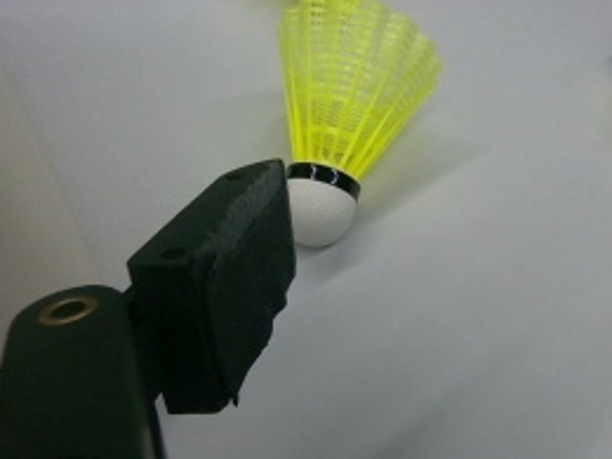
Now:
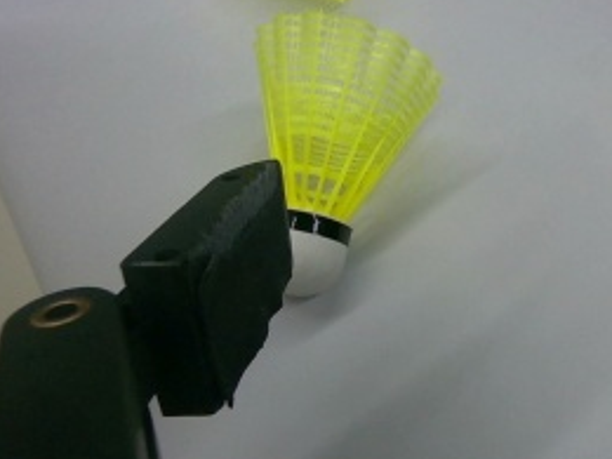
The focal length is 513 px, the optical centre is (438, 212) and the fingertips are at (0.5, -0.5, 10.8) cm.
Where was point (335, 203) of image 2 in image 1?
[347, 160]
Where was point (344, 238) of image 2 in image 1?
[354, 194]
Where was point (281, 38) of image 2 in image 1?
[306, 18]
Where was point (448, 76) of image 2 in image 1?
[447, 64]
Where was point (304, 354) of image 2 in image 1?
[317, 299]
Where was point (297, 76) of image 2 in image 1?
[320, 49]
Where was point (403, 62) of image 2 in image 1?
[411, 43]
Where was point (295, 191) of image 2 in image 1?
[312, 149]
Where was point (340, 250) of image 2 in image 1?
[350, 203]
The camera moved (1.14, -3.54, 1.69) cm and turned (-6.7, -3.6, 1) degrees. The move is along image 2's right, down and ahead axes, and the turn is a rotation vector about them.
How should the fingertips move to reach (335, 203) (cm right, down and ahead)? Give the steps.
In image 1: (347, 160)
Lens distortion: small
Without the rotation = (347, 160) rotated by (6.7, 3.6, -1) degrees = (377, 100)
Disparity in y = 100 - 203 = -103 px
Pixels from centre = 100 - 212 = -112 px
Depth = (focal length × move down - pixels from centre × move ahead) / disparity = (513 × (-3.54) - (-112) × 1.69) / (-103) = (-1816.02 - (-189.28)) / (-103) = -1626.74 / (-103) = 15.8 cm
Right of the camera = (x - centre x) × depth / focal length = (335 - 438) × 15.8 / 513 = -3.2 cm
Down from the camera = (y - centre y) × depth / focal length = (203 - 212) × 15.8 / 513 = -0.3 cm
From the fingertips = (right, down, depth) - fingertips = (-3.2, -0.3, 15.8) - (0.5, -0.5, 10.8) = (-3.7, 0.2, 5.0) cm
If I closed now, would that point be between the fingertips? no
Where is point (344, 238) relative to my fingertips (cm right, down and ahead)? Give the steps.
In image 1: (354, 194)
Lens distortion: small
Without the rotation = (354, 194) rotated by (6.7, 3.6, -1) degrees = (385, 135)
Disparity in y = 135 - 238 = -103 px
Pixels from centre = 135 - 212 = -77 px
Depth = (focal length × move down - pixels from centre × move ahead) / disparity = (513 × (-3.54) - (-77) × 1.69) / (-103) = (-1816.02 - (-130.13)) / (-103) = -1685.89 / (-103) = 16.4 cm
Right of the camera = (x - centre x) × depth / focal length = (344 - 438) × 16.4 / 513 = -3.0 cm
Down from the camera = (y - centre y) × depth / focal length = (238 - 212) × 16.4 / 513 = 0.8 cm
From the fingertips = (right, down, depth) - fingertips = (-3.0, 0.8, 16.4) - (0.5, -0.5, 10.8) = (-3.5, 1.3, 5.6) cm
If I closed now, would that point be between the fingertips? no
